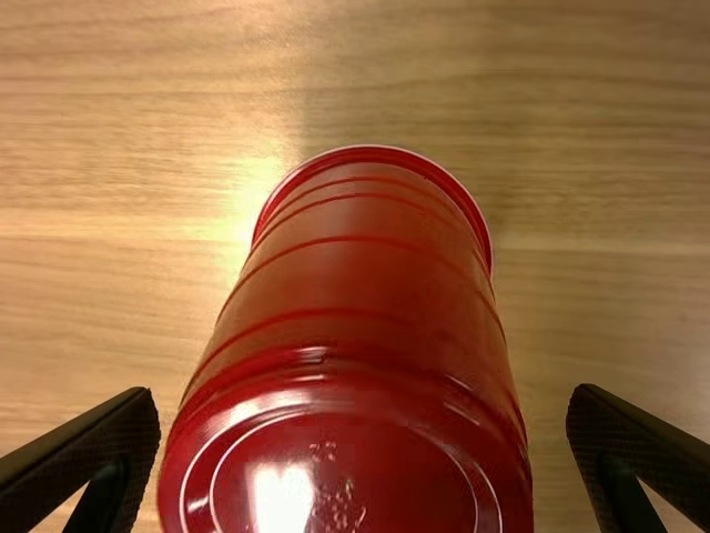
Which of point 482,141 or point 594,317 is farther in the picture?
point 594,317

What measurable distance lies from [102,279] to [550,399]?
0.202 meters

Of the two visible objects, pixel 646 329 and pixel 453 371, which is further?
pixel 646 329

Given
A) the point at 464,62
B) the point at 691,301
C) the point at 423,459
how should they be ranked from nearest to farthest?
the point at 423,459 → the point at 464,62 → the point at 691,301

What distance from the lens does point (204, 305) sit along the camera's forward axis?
0.606ft

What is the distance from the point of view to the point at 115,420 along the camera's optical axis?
71 mm

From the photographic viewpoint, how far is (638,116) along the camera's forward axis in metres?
0.147

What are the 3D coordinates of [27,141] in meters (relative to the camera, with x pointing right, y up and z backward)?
(-0.125, 0.046, -0.162)

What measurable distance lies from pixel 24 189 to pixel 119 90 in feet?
0.192

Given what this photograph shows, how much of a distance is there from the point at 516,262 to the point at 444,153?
0.052 metres

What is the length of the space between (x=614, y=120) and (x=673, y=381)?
0.118 m

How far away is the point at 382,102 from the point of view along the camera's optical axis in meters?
0.150

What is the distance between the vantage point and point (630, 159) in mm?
153

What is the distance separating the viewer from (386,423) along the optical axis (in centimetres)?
6.2

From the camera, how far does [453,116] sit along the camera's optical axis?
151mm

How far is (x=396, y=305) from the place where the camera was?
7.2cm

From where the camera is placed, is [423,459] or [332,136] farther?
[332,136]

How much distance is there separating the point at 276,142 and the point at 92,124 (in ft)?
0.225

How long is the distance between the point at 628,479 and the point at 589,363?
133 millimetres

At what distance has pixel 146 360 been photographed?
197mm

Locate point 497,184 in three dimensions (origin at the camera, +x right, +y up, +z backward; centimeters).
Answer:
(5.1, 2.9, -15.9)

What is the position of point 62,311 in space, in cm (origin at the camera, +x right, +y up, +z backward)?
(-13.1, -2.1, -19.0)

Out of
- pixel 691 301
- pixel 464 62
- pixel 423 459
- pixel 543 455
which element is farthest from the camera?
pixel 543 455
